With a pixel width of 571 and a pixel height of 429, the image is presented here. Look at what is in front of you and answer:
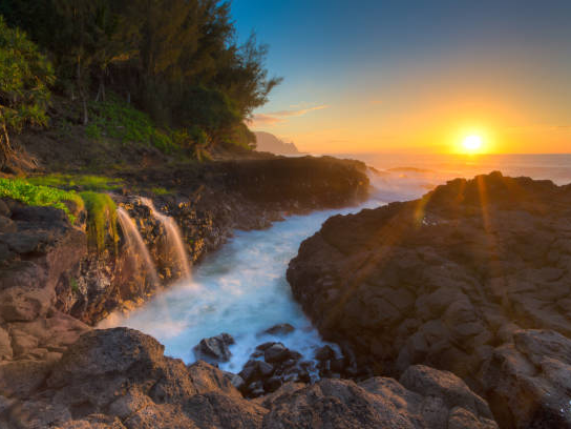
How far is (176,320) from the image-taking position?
25.5 ft

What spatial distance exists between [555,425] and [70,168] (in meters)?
17.3

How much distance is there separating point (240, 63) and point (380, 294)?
32.7 meters

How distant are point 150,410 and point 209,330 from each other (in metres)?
5.64

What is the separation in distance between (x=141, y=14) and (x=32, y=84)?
12.1 meters

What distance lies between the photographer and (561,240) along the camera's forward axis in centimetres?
639

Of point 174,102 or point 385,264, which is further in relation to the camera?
point 174,102

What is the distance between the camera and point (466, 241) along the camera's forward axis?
23.3 feet

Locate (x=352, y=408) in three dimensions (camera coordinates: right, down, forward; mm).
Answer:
(589, 1728, 2375)

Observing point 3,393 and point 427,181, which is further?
point 427,181

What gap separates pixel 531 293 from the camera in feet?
17.8

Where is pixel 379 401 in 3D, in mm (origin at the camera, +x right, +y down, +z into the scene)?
(899, 1797, 2578)

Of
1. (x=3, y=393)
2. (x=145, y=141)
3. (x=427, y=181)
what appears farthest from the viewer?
(x=427, y=181)

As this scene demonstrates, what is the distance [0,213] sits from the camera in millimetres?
4311

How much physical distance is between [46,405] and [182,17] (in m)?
28.7

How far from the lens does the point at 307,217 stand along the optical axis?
806 inches

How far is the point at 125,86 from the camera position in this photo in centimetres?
2427

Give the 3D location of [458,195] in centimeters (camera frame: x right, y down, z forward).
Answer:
(608, -68, 958)

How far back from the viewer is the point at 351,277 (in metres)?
7.34

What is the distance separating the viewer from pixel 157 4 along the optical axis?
21399mm

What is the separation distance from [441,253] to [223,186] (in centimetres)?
1343

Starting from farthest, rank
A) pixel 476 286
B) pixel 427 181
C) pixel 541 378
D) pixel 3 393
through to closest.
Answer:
pixel 427 181
pixel 476 286
pixel 541 378
pixel 3 393

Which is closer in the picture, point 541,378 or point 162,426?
point 162,426
